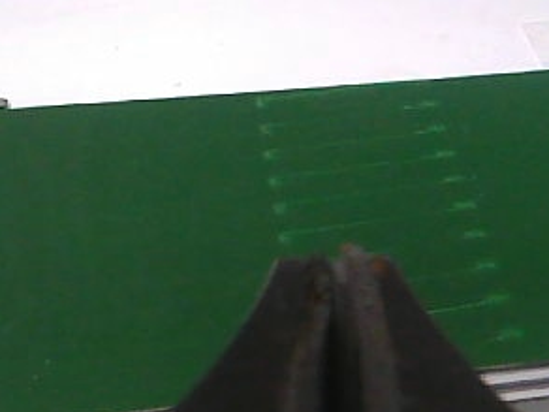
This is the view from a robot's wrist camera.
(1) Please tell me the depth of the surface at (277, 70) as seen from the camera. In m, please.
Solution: The surface at (277, 70) lies at roughly 0.524 meters from the camera.
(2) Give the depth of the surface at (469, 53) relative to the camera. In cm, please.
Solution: In camera coordinates, the surface at (469, 53) has a depth of 53.5 centimeters.
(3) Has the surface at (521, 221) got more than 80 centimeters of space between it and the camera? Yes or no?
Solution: No
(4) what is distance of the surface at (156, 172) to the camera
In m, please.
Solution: The camera sees the surface at (156, 172) at a depth of 0.378 meters.
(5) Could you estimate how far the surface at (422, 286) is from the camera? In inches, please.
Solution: The distance between the lens and the surface at (422, 286) is 13.5 inches.
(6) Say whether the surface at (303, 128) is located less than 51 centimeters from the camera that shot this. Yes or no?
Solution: Yes
